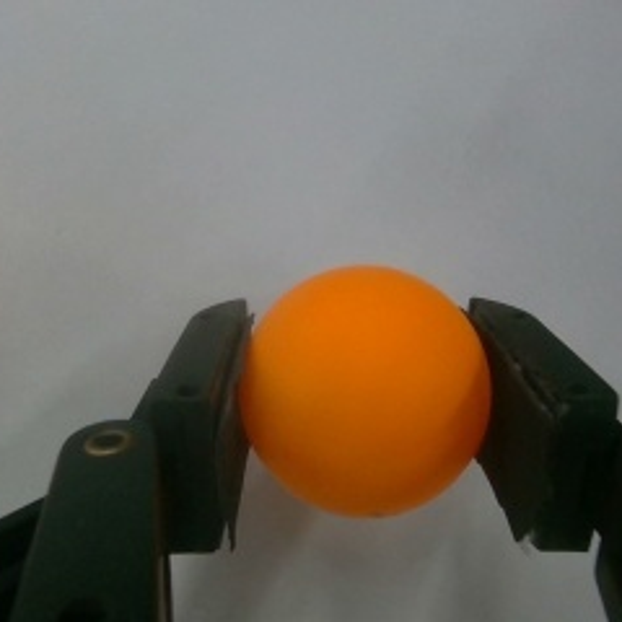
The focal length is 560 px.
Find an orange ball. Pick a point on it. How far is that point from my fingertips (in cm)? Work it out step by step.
Where the fingertips would meet: pixel (351, 348), depth: about 11.4 cm
Orange ball: pixel (366, 377), depth: about 6.7 cm
Forward = object depth - fingertip depth = 6.7 - 11.4 = -4.7 cm
Right of the fingertips: about -0.2 cm
Down from the fingertips: about 0.0 cm
Distance = sqrt(forward^2 + right^2 + down^2) = sqrt((-4.7)^2 + (-0.2)^2 + 0.0^2) = 4.7 cm
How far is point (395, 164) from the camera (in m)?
0.183
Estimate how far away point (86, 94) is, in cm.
17.9
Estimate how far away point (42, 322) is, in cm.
13.6
